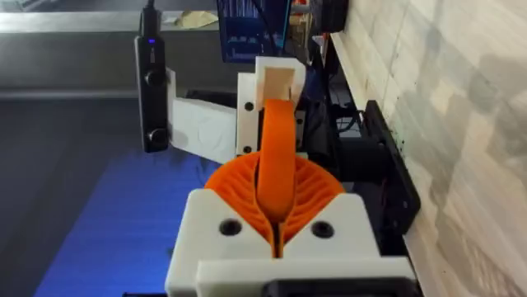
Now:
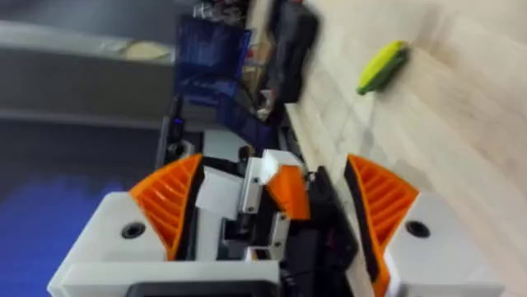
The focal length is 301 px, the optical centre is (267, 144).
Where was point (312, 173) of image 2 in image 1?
[361, 112]
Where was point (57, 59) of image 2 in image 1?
[122, 38]
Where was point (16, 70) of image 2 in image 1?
[91, 53]
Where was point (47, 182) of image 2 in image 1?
[124, 153]
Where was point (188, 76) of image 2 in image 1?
[234, 33]
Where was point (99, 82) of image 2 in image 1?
hidden
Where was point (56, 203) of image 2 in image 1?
[133, 171]
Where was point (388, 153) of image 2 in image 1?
[466, 51]
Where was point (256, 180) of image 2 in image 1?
[250, 105]
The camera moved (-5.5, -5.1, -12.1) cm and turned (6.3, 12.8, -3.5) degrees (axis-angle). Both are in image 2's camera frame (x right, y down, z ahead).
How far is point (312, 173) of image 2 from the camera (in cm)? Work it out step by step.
Match in image 1: (361, 112)
Lens distortion: small
With the camera's turn undone = (361, 112) rotated by (-6.3, -12.8, 3.5) degrees = (291, 150)
Parallax in y = 150 - 173 = -23 px
Pixels from centre = 150 - 144 = 6 px
Depth = (focal length * move down - pixels from centre * move ahead) / parallax = (301 * (-5.1) - 6 * (-12.1)) / (-23) = (-1535.1 - (-72.6)) / (-23) = -1462.5 / (-23) = 63.6 cm
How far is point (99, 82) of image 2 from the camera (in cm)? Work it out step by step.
Match in image 1: hidden, so can't triangulate
Estimated depth ≈ 308.4 cm
